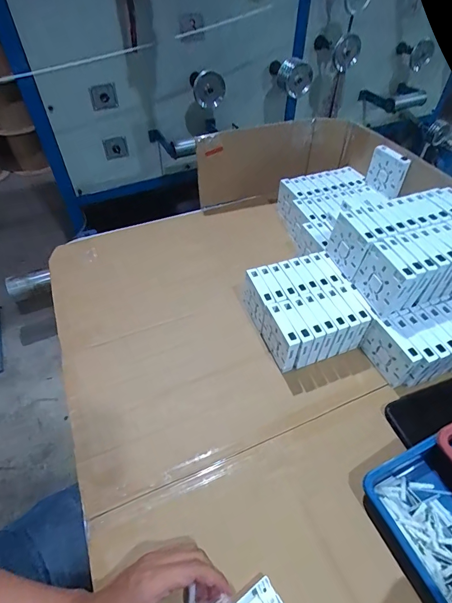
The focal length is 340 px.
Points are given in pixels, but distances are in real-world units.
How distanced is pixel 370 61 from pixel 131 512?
1.838 meters

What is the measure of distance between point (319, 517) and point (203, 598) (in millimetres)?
168

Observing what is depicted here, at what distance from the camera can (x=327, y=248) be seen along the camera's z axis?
654 millimetres

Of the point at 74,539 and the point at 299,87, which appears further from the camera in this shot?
the point at 299,87

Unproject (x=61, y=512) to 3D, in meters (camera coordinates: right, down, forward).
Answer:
(-0.230, 0.294, 0.482)

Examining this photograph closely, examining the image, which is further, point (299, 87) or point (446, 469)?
point (299, 87)

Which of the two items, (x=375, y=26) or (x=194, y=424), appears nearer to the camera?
(x=194, y=424)

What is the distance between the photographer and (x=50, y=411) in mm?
1299

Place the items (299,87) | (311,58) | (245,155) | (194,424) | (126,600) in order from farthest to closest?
1. (311,58)
2. (299,87)
3. (245,155)
4. (194,424)
5. (126,600)

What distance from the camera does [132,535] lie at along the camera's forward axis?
0.437 metres

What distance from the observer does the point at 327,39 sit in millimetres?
1481

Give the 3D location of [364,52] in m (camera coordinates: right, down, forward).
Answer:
(0.565, -1.017, 1.408)

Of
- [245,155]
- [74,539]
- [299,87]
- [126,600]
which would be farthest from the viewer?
[299,87]

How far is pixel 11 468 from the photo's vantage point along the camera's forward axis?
3.851 ft

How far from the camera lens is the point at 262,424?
0.529m

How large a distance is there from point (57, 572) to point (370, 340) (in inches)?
21.29

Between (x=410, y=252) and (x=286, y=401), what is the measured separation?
30.0cm

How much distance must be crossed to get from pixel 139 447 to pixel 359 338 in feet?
1.297

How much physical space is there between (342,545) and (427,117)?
220.6 cm

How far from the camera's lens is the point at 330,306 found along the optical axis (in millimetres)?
570

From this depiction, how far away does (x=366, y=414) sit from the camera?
21.17 inches

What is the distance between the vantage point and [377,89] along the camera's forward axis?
1.708 m

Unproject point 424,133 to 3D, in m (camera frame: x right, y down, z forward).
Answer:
(1.109, -0.935, 1.921)
